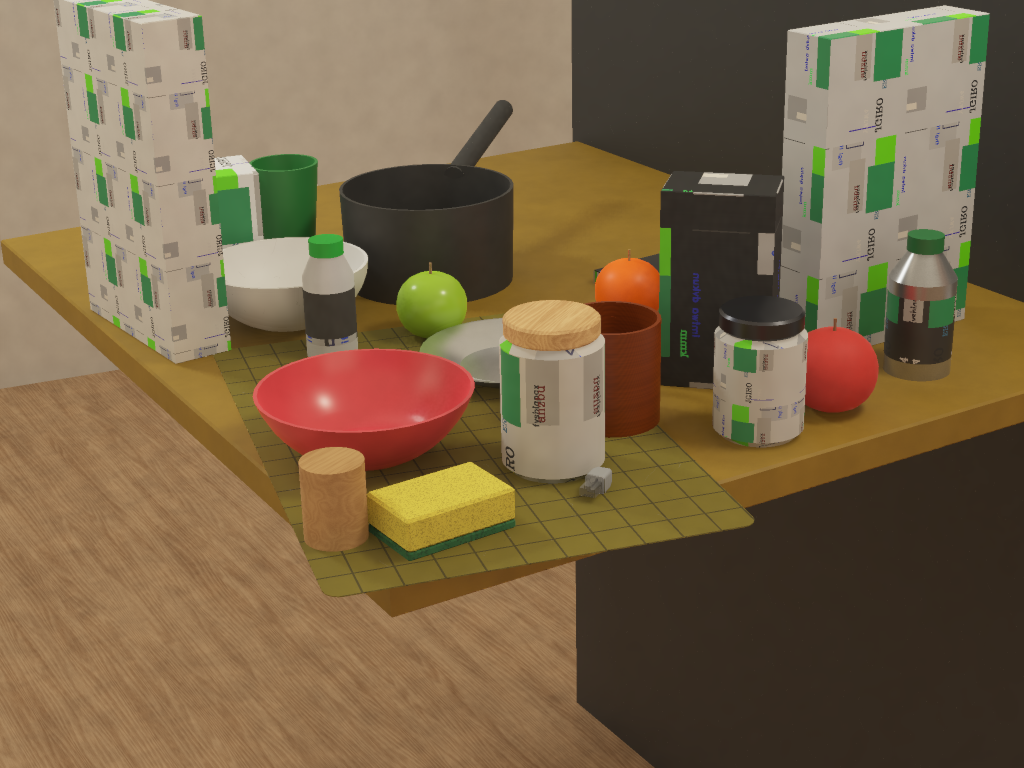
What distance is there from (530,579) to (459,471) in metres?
1.709

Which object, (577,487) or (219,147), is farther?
(219,147)

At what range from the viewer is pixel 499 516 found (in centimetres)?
117.5

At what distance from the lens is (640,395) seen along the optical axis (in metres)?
1.320

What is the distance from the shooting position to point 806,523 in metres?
1.958

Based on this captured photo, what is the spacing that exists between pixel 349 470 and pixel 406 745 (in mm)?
1377

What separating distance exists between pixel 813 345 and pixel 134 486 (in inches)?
85.14

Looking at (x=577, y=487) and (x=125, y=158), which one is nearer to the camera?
(x=577, y=487)

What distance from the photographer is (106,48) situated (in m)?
1.450

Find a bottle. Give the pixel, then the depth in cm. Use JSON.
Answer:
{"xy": [920, 310], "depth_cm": 140.0}

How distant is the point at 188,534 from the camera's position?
3.071 metres

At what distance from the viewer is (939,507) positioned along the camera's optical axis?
1.758 meters

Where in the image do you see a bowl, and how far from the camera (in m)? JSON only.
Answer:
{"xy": [366, 403], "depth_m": 1.362}

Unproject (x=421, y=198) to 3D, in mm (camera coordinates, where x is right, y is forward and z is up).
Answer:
(-93, 1751, 190)

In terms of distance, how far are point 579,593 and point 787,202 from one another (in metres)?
1.114

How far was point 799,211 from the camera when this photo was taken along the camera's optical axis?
56.69 inches

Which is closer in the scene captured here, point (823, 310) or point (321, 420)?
point (321, 420)

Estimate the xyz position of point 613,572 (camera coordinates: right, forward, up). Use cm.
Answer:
(14.0, 236.0, -26.1)

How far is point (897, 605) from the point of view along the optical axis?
1.849 m
